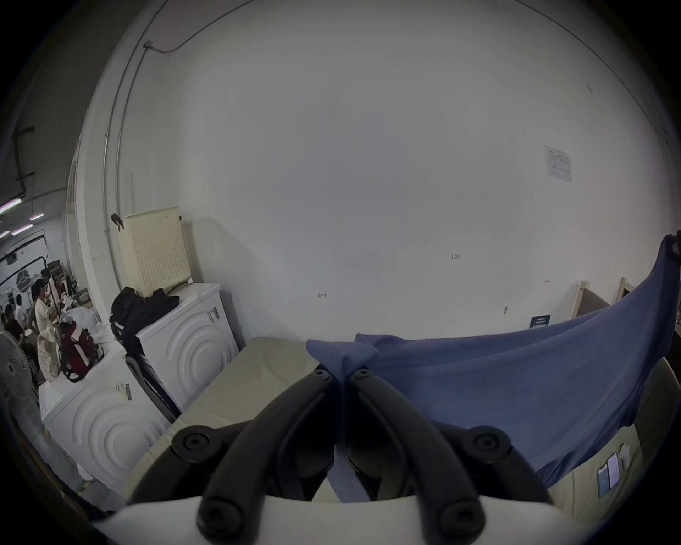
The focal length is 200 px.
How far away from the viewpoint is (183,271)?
975mm

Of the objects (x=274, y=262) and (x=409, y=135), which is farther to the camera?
(x=274, y=262)

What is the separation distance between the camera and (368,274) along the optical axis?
0.916m

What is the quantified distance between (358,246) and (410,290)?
317 mm

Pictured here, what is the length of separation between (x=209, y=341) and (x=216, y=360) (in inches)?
5.16

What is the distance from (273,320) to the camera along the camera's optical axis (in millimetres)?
1117

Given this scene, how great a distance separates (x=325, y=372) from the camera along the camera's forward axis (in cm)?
9.2

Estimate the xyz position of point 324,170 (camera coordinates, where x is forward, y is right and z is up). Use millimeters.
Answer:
(815, -74, 456)

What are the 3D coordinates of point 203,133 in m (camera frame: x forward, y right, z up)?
(0.852, -0.842, 0.860)

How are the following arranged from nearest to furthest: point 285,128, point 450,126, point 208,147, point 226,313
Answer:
point 450,126 → point 285,128 → point 208,147 → point 226,313

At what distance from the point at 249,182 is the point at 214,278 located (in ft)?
2.110

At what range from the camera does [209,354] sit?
883 millimetres

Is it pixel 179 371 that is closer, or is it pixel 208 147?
pixel 179 371

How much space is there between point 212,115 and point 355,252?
121.3cm

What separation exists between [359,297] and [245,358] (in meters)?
0.660

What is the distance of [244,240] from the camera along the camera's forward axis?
3.298 feet

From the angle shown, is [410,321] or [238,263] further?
[238,263]

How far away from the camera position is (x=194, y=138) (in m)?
0.872

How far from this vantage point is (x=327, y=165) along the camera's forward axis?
2.644 ft

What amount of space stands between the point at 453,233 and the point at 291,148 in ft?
2.724

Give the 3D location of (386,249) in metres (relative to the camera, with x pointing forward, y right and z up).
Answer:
(0.866, 0.202, 0.104)

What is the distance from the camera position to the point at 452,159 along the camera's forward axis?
0.683m

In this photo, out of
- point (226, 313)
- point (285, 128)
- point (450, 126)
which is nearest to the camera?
point (450, 126)
